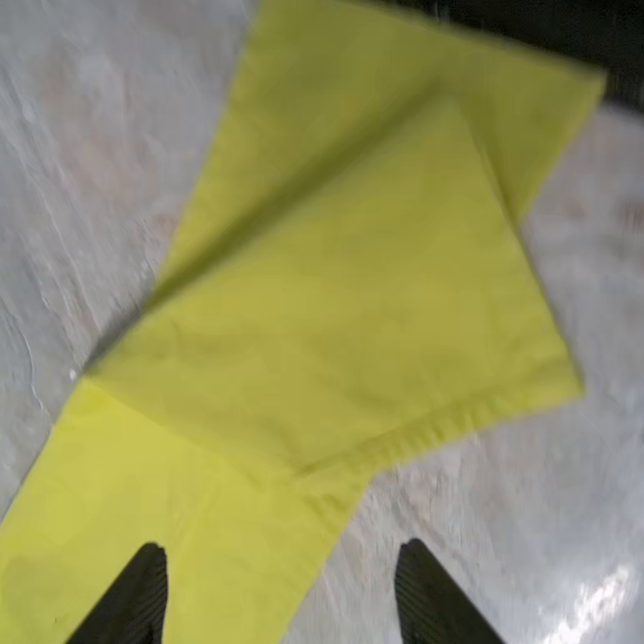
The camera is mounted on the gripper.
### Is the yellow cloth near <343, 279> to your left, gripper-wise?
no

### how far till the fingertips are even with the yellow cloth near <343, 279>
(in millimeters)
163

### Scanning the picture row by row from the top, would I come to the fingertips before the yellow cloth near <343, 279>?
no

